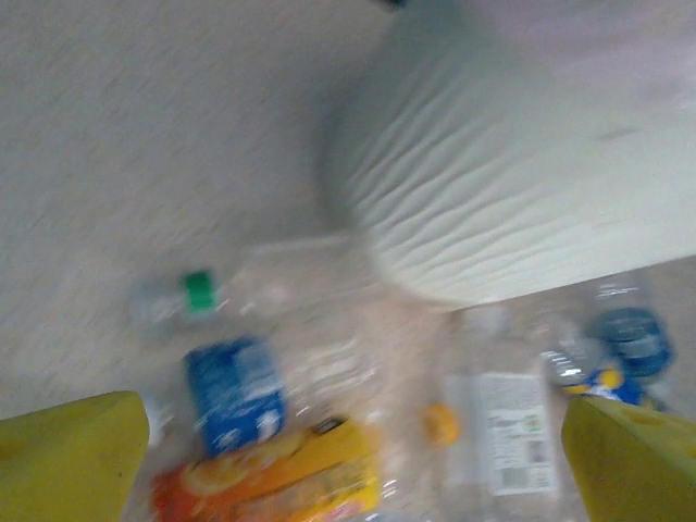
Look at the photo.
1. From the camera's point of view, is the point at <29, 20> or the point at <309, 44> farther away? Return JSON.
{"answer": "point at <309, 44>"}
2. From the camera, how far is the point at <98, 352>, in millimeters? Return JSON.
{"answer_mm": 267}
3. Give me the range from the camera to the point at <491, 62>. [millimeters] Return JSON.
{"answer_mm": 174}
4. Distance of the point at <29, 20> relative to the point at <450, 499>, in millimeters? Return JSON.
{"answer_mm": 487}
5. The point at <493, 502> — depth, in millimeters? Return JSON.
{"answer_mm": 290}
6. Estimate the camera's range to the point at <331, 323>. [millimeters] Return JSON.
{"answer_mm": 338}
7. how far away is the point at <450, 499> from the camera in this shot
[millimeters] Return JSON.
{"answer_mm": 326}
